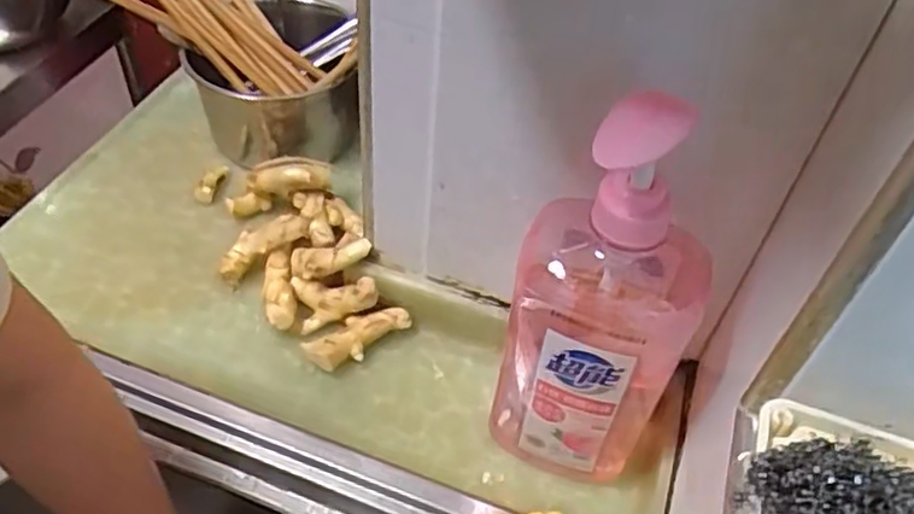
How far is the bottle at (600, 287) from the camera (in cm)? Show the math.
Edges: (692, 106), (516, 456)
Real span: about 21.2 cm
Span in pixels = sqrt((692 - 516)^2 + (456 - 106)^2) = 392 px
Focal length: about 750 px
Depth = focal length * real span / span in pixels = 750 * 21.2 / 392 = 40.6 cm
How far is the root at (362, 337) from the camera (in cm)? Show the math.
Edges: (313, 362), (406, 310)
Real span: about 7.6 cm
Span in pixels = sqrt((406 - 313)^2 + (362 - 310)^2) = 107 px
Depth = focal length * real span / span in pixels = 750 * 7.6 / 107 = 53.3 cm
